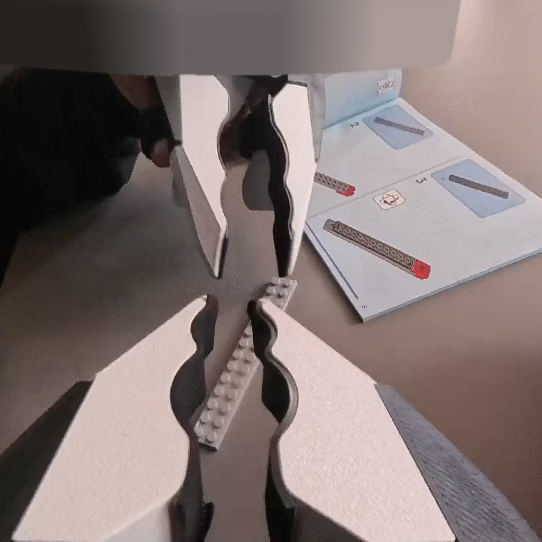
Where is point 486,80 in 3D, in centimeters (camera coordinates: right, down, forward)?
(16.6, -14.3, 38.1)

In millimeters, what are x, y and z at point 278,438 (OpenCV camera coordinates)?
(1, 33, 79)

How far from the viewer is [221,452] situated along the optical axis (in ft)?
0.63

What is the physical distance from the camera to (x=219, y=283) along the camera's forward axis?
279 millimetres

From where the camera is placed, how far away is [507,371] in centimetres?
19.7

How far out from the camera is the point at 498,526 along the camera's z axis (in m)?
0.07

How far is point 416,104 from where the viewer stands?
38.0 cm

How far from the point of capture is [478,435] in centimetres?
17.8

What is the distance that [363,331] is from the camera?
22.9 centimetres

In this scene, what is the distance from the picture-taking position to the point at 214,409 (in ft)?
0.69

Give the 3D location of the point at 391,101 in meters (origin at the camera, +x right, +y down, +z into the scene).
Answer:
(0.096, -0.132, 0.387)

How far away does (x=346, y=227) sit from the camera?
290 mm
